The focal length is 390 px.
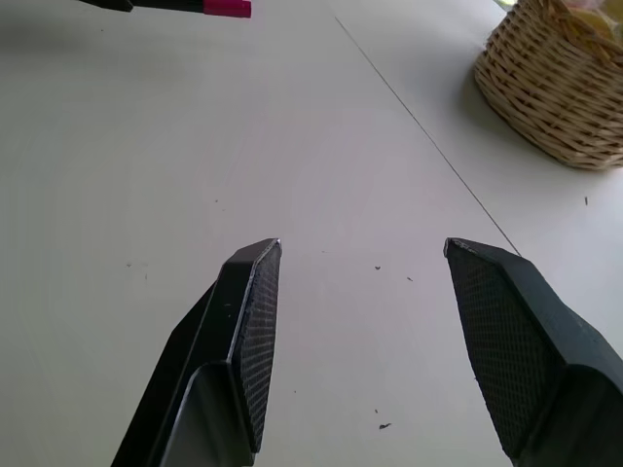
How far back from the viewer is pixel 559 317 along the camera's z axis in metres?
0.062

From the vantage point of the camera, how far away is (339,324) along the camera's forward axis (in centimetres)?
20.6

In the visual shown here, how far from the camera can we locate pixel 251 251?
86 mm

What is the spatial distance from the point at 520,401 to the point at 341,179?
8.72 inches

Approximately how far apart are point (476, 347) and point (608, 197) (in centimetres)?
39.5

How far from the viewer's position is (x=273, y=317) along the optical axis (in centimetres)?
8.6

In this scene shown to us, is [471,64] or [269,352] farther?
[471,64]

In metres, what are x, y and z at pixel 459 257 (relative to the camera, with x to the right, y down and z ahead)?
(0.037, 0.006, 0.094)

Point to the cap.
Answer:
(226,9)

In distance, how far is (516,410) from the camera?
6.7 cm

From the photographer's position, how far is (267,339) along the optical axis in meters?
0.079

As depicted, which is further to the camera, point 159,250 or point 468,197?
point 468,197

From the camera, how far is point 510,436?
69 millimetres

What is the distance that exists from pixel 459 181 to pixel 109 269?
269mm

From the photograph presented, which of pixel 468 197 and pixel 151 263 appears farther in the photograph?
pixel 468 197

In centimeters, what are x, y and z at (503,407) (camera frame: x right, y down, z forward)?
(3.6, 3.2, 7.1)

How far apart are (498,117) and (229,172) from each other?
308 millimetres

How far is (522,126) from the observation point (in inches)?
15.14
